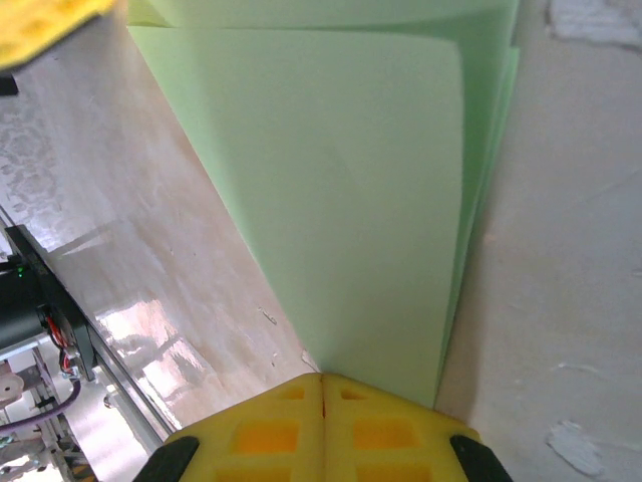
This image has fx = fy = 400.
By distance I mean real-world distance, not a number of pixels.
distance between the spot at pixel <263, 84> and the spot at pixel <514, 303> - 5.7 cm
the spot at pixel <123, 47> camera range - 11.1 cm
depth of the spot at pixel <161, 192> - 12.4 cm
